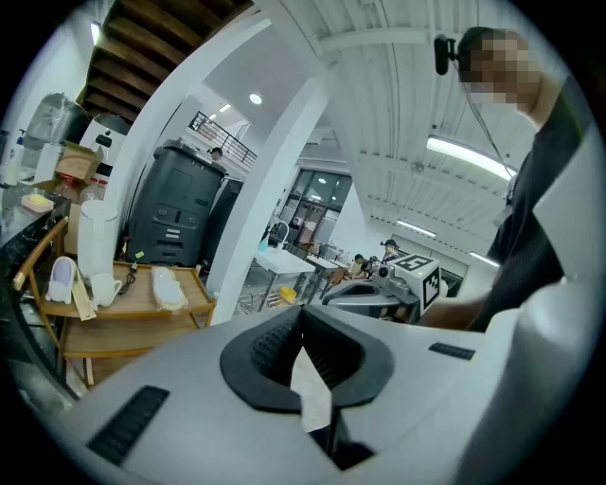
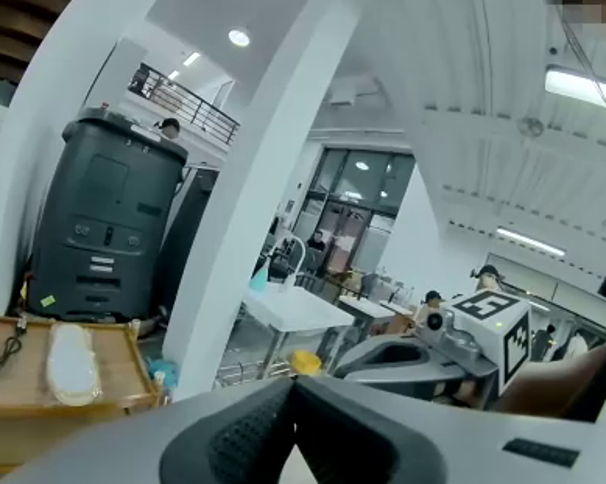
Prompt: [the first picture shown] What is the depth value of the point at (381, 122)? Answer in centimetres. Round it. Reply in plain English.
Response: 146 cm or so.

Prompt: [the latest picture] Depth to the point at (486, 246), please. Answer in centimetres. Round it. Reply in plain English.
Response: It's roughly 445 cm from the lens.

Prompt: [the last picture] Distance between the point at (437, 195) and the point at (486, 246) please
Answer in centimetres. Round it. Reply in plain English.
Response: I get 201 cm.

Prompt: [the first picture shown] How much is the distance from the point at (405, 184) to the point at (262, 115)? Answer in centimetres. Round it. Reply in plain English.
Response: Estimated: 548 cm.

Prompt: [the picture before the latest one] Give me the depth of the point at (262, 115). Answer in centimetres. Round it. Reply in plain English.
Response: 441 cm, roughly.

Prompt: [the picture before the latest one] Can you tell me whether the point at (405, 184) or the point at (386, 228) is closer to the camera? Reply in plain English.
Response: The closer one is the point at (405, 184).

